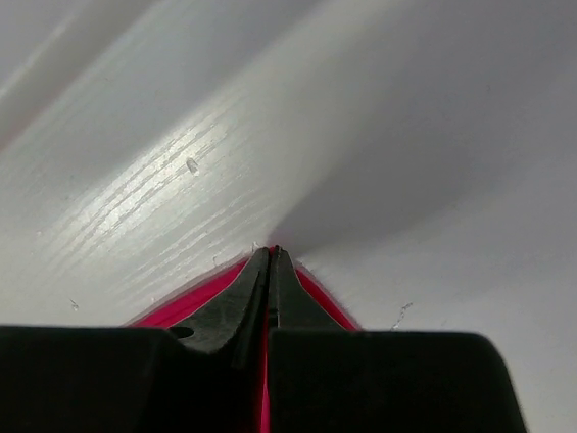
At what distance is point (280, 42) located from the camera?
0.412 feet

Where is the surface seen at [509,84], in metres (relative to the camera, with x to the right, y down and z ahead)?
(0.070, -0.042, 0.126)

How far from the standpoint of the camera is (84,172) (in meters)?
0.147

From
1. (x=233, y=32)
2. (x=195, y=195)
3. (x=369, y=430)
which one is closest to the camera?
(x=369, y=430)

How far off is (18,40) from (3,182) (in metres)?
0.054

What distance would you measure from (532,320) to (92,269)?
17.8 cm

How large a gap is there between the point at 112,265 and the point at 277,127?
8.7 centimetres

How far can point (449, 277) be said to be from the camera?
0.504ft

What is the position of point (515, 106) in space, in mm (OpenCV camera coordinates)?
(73, -35, 128)

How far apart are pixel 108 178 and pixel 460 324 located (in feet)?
0.484

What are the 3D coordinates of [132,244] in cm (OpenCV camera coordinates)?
(-6.1, 1.1, 15.7)

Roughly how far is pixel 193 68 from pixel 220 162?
3.2 cm

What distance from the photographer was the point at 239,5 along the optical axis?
0.401ft

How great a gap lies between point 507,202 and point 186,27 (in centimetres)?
12.4

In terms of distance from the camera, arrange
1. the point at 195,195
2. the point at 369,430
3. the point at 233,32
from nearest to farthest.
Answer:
the point at 369,430 < the point at 233,32 < the point at 195,195

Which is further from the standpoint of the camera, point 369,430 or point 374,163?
point 374,163

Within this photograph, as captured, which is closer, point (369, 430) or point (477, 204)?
point (369, 430)

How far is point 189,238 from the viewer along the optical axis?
6.08 inches

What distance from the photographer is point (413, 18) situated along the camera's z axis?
0.396ft

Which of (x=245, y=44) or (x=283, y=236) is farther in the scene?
(x=283, y=236)

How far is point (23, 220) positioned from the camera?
0.513ft

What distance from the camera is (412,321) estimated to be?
162mm

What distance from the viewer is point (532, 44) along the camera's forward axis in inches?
4.77
